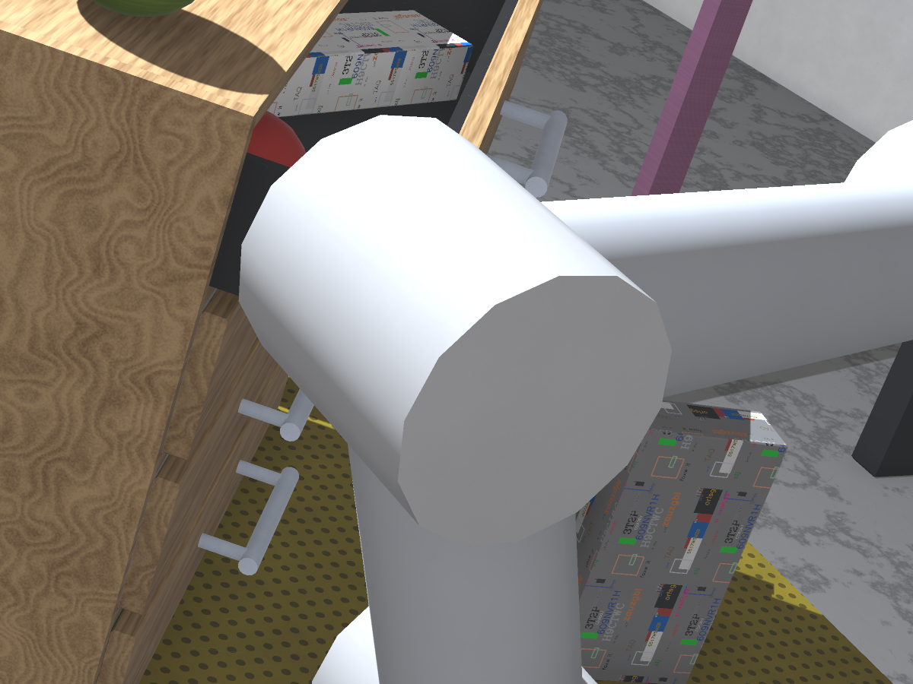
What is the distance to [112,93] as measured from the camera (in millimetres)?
867

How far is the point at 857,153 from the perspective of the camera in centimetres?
459.7

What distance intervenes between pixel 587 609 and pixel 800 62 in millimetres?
3795

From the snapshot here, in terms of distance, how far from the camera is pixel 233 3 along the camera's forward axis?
0.984m

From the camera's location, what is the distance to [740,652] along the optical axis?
131.5cm

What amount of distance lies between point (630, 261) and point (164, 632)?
0.519 meters

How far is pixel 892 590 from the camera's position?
9.399 feet

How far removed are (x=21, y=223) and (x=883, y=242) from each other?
36.7cm

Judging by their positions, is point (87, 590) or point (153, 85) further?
point (87, 590)

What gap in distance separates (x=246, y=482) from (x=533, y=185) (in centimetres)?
36.8

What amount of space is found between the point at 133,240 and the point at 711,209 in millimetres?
253

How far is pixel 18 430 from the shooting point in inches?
36.91

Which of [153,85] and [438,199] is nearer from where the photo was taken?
[438,199]

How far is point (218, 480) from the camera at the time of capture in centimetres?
114.1

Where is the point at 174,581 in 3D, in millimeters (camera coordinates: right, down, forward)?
(-146, 124, 1086)

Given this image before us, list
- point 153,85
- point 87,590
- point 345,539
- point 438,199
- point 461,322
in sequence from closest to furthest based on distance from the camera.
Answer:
1. point 461,322
2. point 438,199
3. point 153,85
4. point 87,590
5. point 345,539

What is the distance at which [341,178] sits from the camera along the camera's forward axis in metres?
0.675

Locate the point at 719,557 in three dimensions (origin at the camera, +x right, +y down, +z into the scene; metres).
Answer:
(0.152, 0.125, 1.216)

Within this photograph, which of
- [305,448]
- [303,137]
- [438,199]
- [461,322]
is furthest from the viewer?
[305,448]

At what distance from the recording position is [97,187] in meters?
0.885

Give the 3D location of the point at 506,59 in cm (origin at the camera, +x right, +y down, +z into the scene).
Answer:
(2.5, -14.4, 107.5)

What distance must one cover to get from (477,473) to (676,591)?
0.591 m

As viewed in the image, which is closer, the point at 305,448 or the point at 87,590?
the point at 87,590
